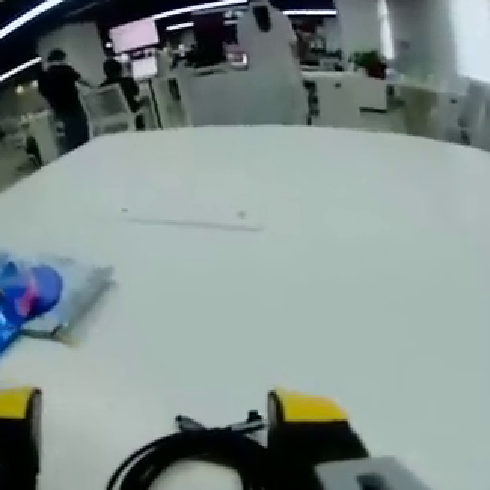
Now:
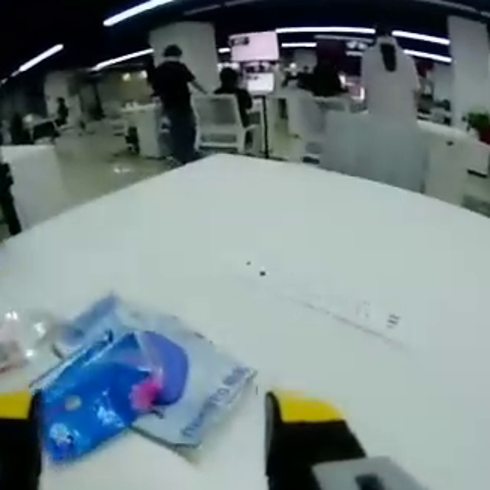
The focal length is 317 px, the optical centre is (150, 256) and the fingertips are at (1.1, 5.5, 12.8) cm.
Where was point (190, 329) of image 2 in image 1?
[63, 257]
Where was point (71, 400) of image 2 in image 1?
out of view
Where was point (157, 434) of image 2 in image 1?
[38, 329]
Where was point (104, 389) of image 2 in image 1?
out of view
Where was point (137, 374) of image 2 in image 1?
[20, 291]
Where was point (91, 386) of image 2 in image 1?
out of view
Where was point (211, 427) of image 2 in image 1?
[80, 316]
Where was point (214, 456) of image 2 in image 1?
[87, 337]
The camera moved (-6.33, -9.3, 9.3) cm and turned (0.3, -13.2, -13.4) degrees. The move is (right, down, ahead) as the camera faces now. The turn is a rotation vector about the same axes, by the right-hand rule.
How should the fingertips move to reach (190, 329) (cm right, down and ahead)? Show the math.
In image 1: (63, 257)
Lens distortion: small
Without the rotation = (63, 257) rotated by (-0.3, 13.2, 13.4) degrees = (139, 247)
Disparity in y = 247 - 329 = -82 px
Pixels from centre = 247 - 256 = -9 px
Depth = (focal length × move down - pixels from centre × move ahead) / disparity = (317 × (-9.3) - (-9) × 9.3) / (-82) = (-2948.1 - (-83.7)) / (-82) = -2864.4 / (-82) = 34.9 cm
Right of the camera ≈ 4.5 cm
Down from the camera ≈ 8.2 cm
Offset = (right, down, depth) - fingertips = (4.5, 8.2, 34.9) - (1.1, 5.5, 12.8) = (3.4, 2.7, 22.1) cm
Is that point where the fingertips would close? no
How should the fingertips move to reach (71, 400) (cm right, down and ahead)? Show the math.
In image 1: out of view, so can't triangulate
Depth by eye ≈ 26.4 cm
Right of the camera ≈ -7.3 cm
Down from the camera ≈ 13.2 cm
Offset = (right, down, depth) - fingertips = (-7.3, 13.2, 26.4) - (1.1, 5.5, 12.8) = (-8.4, 7.7, 13.6) cm
Is that point where the fingertips would close? no
